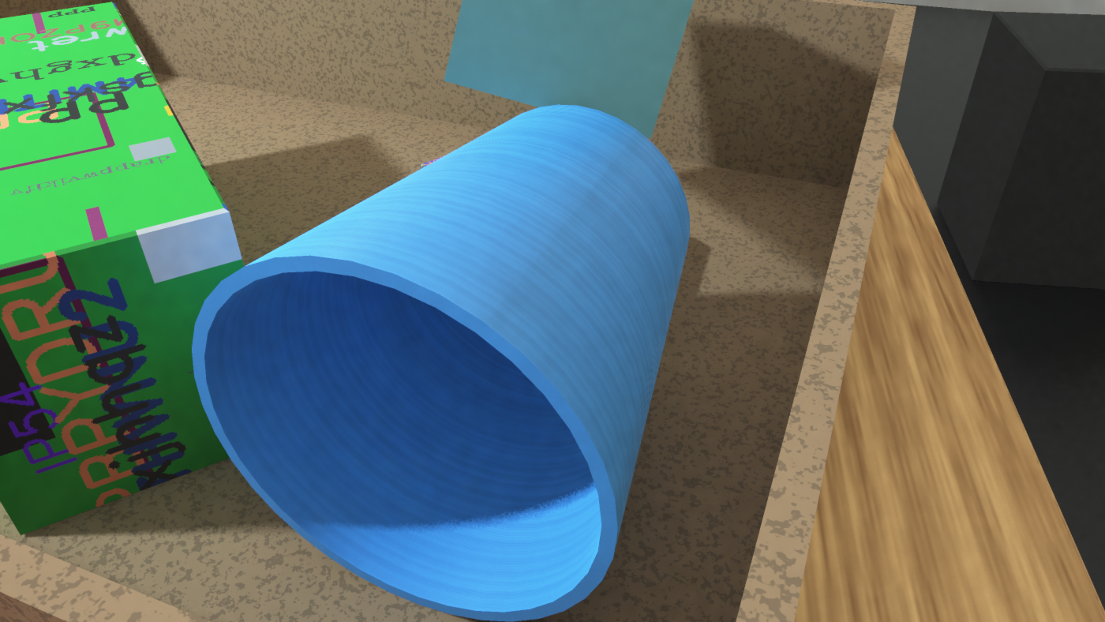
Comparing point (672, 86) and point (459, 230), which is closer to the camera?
point (459, 230)

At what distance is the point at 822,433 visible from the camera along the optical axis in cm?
13.0

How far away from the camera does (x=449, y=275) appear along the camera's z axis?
13.6 cm

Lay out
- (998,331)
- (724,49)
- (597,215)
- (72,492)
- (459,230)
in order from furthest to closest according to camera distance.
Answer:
1. (998,331)
2. (724,49)
3. (72,492)
4. (597,215)
5. (459,230)

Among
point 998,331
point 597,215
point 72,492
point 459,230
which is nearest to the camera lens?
point 459,230

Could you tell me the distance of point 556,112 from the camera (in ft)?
0.698

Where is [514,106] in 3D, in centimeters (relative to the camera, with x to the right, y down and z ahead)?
(-1.7, -9.3, 38.0)

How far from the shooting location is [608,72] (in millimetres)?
220

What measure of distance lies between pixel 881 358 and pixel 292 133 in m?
0.276

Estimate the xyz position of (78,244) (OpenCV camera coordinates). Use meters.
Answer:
(-0.100, -0.014, 0.177)

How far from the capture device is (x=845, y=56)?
31.4 centimetres

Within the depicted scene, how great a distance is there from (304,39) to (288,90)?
0.104 ft

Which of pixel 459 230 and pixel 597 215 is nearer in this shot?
pixel 459 230

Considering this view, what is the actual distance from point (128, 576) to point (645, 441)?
5.16 inches

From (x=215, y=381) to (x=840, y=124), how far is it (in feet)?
0.836

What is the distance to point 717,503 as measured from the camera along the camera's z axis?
0.693ft

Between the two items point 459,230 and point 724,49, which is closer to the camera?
point 459,230

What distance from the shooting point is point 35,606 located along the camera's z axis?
0.107 metres

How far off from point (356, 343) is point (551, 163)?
6.8 cm

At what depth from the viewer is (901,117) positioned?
7.885 feet

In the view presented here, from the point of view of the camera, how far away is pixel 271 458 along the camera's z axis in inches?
7.43

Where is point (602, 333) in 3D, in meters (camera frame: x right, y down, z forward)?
(0.009, 0.004, 0.152)

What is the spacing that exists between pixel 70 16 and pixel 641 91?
0.217m
